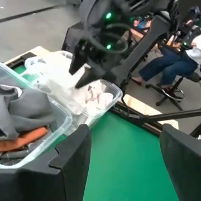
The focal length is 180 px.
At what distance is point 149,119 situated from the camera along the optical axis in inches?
27.17

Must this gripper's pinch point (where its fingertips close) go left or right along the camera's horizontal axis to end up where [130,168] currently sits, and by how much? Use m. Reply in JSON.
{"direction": "right", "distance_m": 0.078}

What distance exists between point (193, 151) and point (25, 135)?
335 mm

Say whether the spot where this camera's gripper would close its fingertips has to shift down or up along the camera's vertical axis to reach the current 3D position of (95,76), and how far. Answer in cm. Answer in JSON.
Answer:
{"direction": "up", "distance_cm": 7.5}

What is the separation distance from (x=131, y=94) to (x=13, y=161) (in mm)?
2267

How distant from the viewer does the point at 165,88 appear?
9.172 ft

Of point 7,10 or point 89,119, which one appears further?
point 7,10

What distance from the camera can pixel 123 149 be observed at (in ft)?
1.97

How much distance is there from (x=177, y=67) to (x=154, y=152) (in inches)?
74.99

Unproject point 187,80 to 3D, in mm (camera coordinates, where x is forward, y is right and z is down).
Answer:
(3767, 1854, -423)

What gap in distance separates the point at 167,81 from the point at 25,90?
237.6cm

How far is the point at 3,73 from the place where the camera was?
435 millimetres

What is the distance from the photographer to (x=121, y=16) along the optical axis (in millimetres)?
378

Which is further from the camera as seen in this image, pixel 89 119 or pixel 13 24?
pixel 13 24

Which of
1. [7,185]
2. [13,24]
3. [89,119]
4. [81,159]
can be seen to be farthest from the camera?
[13,24]

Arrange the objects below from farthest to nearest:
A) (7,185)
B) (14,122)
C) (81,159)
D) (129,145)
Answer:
(129,145) → (14,122) → (81,159) → (7,185)

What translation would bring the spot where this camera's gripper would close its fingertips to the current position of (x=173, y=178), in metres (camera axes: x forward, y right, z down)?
(-0.023, 0.020, 0.018)

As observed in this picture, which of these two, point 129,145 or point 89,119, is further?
point 129,145

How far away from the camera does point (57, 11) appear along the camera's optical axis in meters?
3.51

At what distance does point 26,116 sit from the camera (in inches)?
13.94

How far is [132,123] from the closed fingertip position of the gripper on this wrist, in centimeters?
62.2

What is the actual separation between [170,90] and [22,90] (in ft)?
8.88

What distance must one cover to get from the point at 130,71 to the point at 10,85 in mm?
381

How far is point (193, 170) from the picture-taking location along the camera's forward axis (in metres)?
0.07

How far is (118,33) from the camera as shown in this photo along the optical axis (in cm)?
40.0

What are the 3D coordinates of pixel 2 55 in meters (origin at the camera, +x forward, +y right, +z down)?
(1.990, -1.054, -0.491)

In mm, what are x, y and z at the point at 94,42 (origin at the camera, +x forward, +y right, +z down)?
(388, -12, -125)
